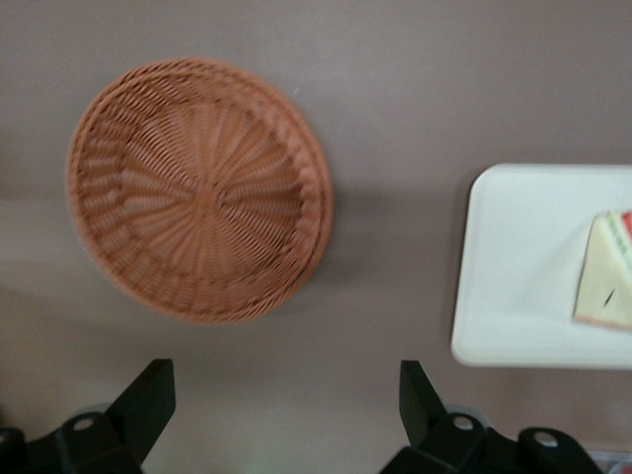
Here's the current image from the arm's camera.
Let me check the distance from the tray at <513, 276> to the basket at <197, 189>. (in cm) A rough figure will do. 41
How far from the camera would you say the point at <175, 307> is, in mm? 461
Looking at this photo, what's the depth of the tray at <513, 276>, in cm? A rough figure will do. 49
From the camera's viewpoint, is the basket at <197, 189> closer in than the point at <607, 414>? Yes
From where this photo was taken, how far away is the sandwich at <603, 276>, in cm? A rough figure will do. 48
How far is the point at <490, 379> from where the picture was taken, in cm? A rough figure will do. 54
